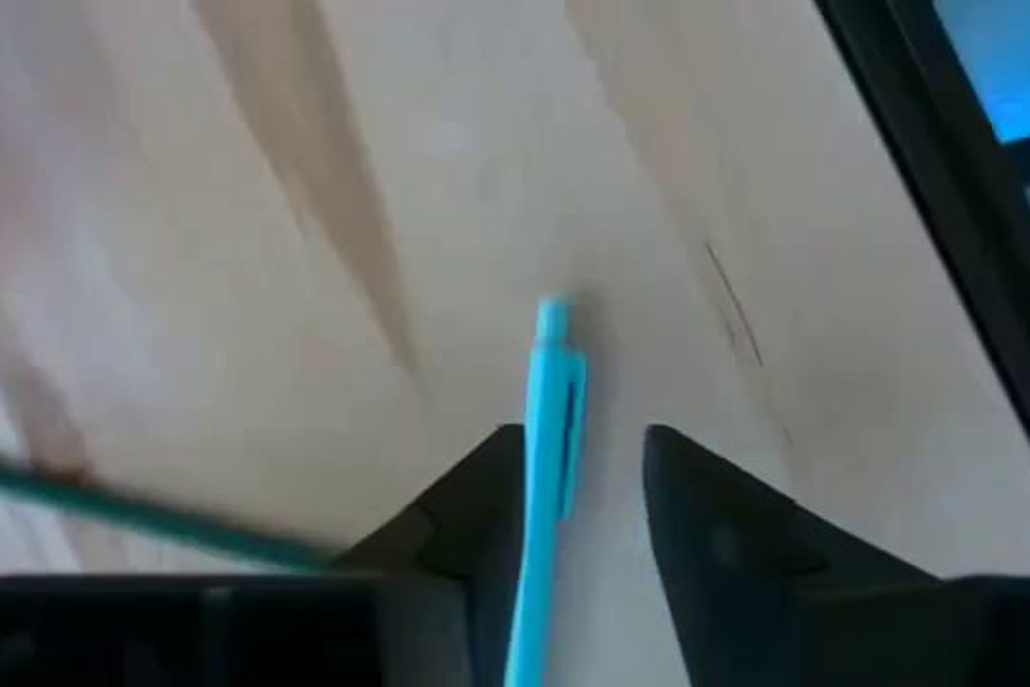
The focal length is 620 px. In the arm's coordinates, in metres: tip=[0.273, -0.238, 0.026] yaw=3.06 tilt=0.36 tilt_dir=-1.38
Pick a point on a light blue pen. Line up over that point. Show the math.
Light blue pen: pixel (557, 363)
Where the gripper would land: (597, 429)
Offset right in the image: about -0.008 m
Offset up in the image: about 0.015 m
Image right, in the arm's axes = (cos(yaw), sin(yaw)) = (cos(3.06), sin(3.06)) = (-0.997, 0.082)
Image up, in the arm's axes = (-sin(yaw), cos(yaw)) = (-0.082, -0.997)
Move = offset right * image right + offset up * image up = -0.008 * (-0.997, 0.082) + 0.015 * (-0.082, -0.997) = (0.007, -0.016) m
Goal = tip + move = (0.273, -0.238) + (0.007, -0.016) = (0.280, -0.254) m
Length of the move = sqrt(0.007^2 + (-0.016)^2) = 0.017 m
Lined up before the move (within 0.02 m)? 0.017 < 0.02, so yes
